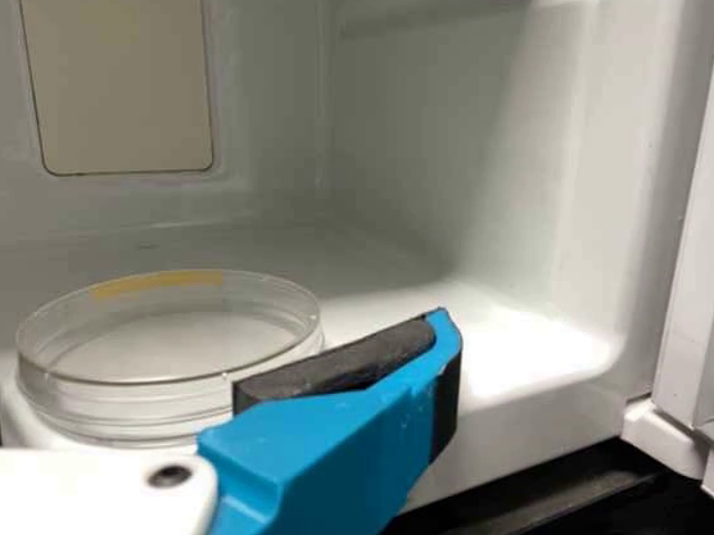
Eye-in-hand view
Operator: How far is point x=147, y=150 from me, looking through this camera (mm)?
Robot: About 366 mm.
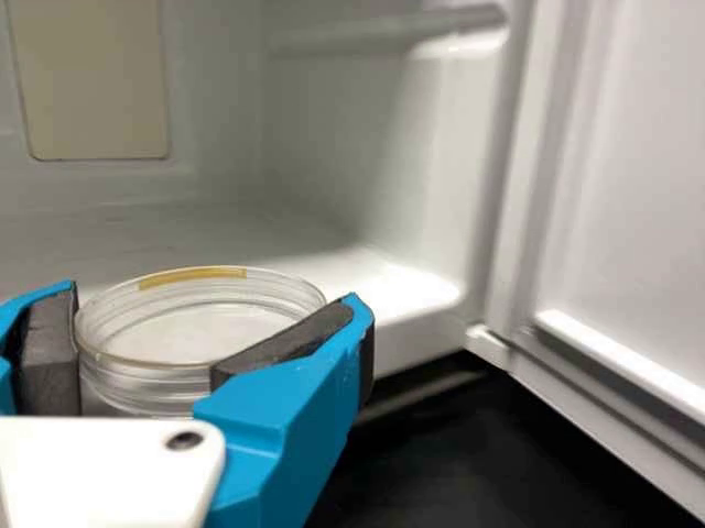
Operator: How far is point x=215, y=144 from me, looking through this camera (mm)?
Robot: About 434 mm.
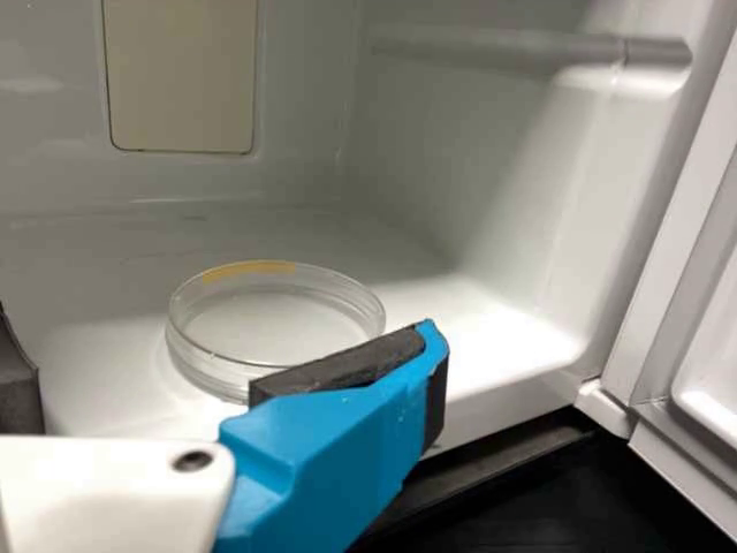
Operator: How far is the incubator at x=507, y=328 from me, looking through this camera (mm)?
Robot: About 278 mm.
